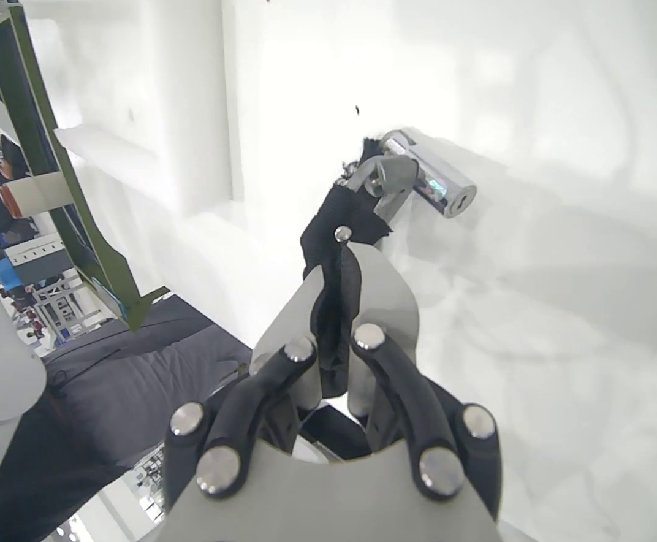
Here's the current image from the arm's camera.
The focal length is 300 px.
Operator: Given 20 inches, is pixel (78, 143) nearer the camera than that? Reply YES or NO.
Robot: YES.
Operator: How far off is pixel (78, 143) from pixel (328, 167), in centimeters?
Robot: The distance is about 28.7 centimeters.
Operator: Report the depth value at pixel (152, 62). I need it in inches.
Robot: It's 6.7 inches away.
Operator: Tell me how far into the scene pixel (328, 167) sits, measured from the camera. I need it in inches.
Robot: It's about 7.4 inches away.
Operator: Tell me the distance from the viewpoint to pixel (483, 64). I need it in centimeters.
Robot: It's roughly 11.8 centimeters from the lens.
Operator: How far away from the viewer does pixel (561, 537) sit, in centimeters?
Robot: Roughly 20.3 centimeters from the viewpoint.
